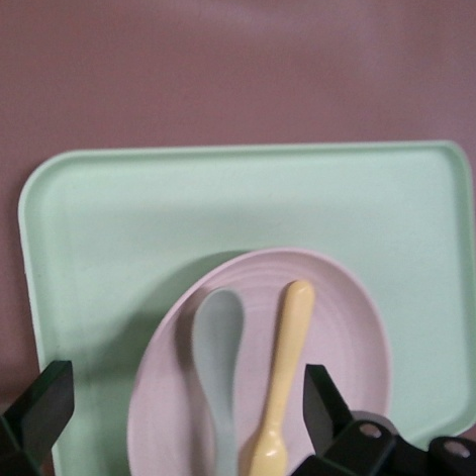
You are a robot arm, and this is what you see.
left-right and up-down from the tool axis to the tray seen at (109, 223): left: 4.9 cm, then up: 6.5 cm
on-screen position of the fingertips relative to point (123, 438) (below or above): above
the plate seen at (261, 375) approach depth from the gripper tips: 8.9 cm
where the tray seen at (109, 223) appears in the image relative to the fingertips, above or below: above
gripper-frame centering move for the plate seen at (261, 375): right: 4.1 cm, then down: 3.6 cm
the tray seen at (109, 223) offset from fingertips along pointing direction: 6.5 cm
